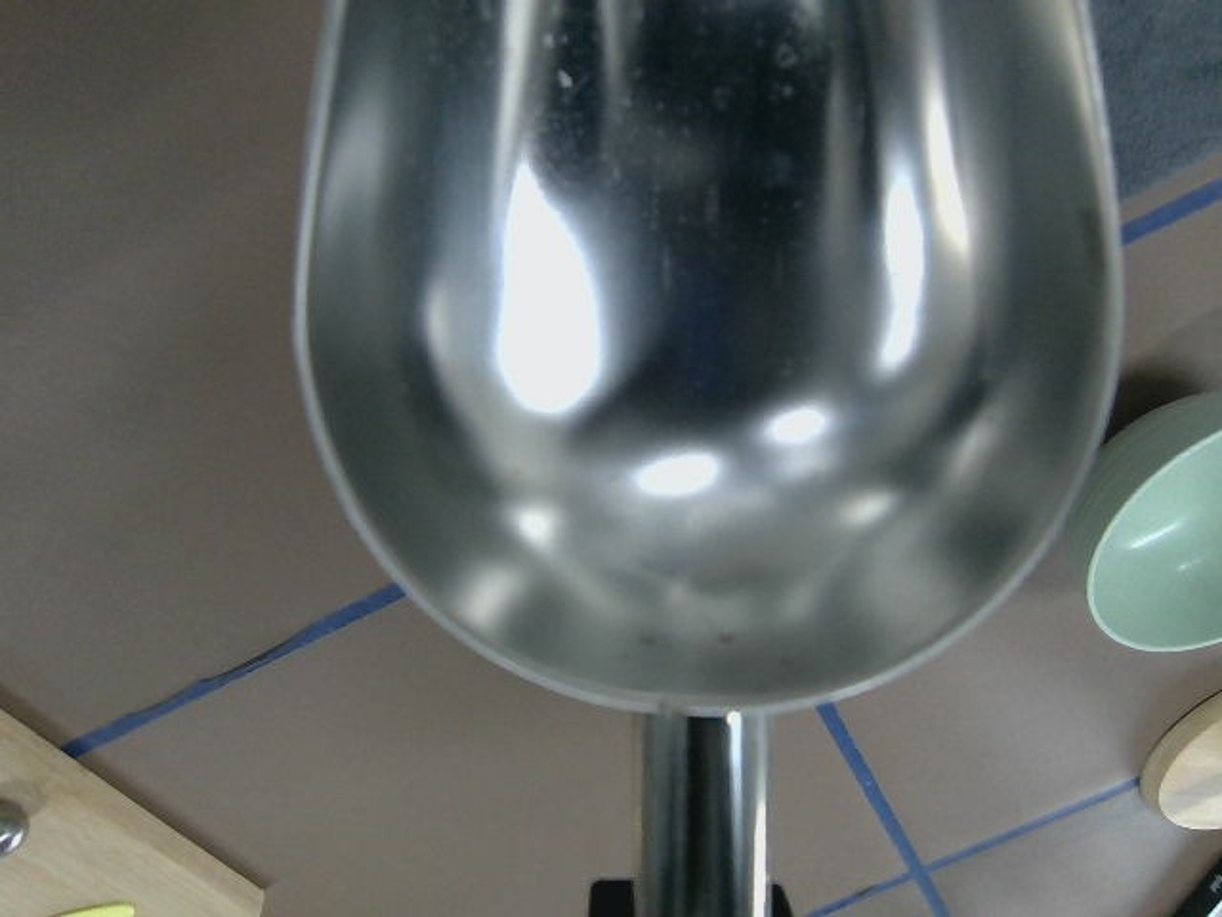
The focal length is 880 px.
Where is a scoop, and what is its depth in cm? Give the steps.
Position in the image: (711, 310)
Edges: (325, 458), (1087, 458)
Size in the image = 1087 - 325 = 762 px
True size: about 9.3 cm
Depth = focal length * true size / size in the image = 880 * 9.3 / 762 = 10.7 cm
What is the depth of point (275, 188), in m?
0.305
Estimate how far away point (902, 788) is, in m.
0.550
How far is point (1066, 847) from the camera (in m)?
0.618
